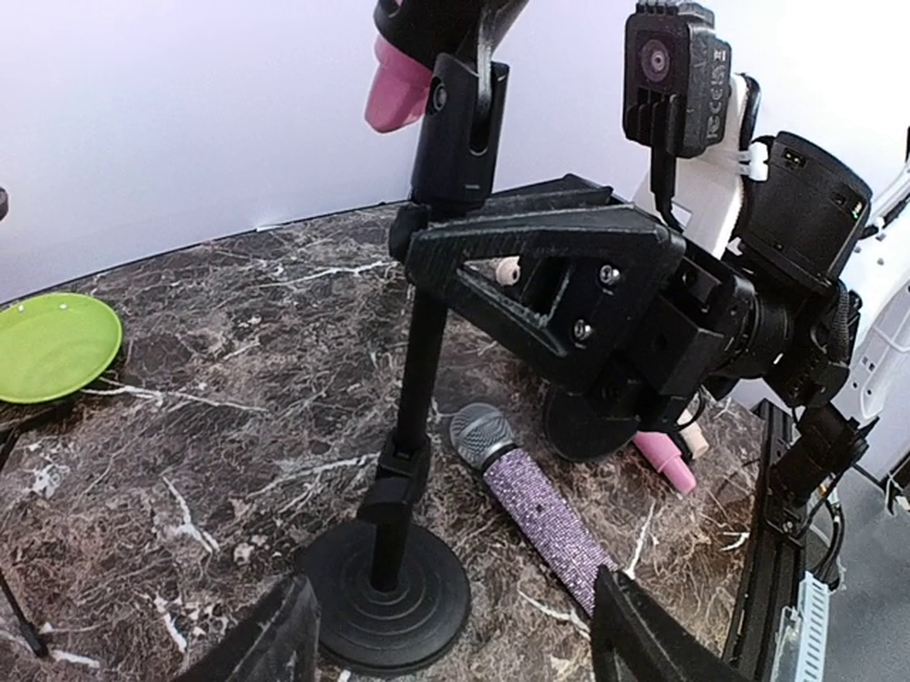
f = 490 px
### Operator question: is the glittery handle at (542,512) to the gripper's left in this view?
no

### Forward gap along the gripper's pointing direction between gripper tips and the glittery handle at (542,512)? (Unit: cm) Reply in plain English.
The forward distance from the fingertips along the gripper's pointing direction to the glittery handle at (542,512) is 19.5 cm.

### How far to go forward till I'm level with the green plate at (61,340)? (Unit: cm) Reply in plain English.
To be level with the green plate at (61,340), the gripper must still advance 25.9 cm.

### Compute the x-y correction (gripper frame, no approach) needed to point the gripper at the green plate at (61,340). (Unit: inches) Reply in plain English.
In the gripper frame, pointing the fingers straight at the green plate at (61,340) calls for a shift of 13.9 in left and 2.1 in down.

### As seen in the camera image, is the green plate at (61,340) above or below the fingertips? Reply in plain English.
In the camera image, the green plate at (61,340) is above the fingertips.

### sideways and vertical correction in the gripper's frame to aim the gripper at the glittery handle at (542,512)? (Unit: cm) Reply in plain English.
To line the gripper up with the glittery handle at (542,512) in its own frame, it should move 6.8 cm right and 16.1 cm down.

